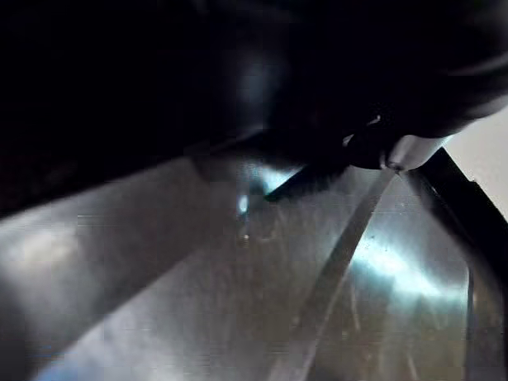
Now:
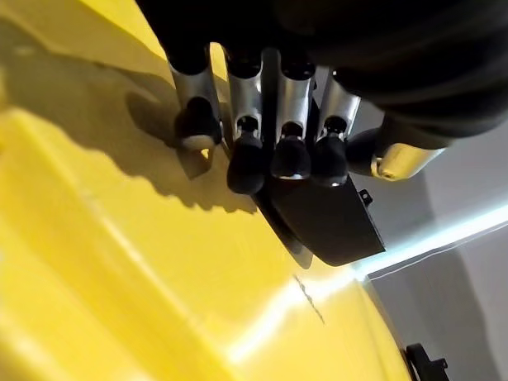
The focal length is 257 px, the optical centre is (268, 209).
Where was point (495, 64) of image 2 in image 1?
on the gripper
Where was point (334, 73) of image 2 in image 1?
on the gripper
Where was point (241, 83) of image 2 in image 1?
moved
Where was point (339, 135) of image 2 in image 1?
moved
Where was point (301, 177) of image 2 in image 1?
moved
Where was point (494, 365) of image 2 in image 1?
out of view
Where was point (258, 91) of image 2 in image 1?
moved
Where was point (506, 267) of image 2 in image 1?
out of view
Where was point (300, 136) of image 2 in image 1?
moved
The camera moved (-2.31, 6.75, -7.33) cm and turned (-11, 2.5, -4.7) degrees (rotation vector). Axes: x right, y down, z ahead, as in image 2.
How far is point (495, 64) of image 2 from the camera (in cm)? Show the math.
Same point in image 1: it moves with the camera, so can't triangulate
Depth ≈ 4.5 cm
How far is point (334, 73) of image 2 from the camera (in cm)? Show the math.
Same point in image 1: it moves with the camera, so can't triangulate
Depth ≈ 6.1 cm
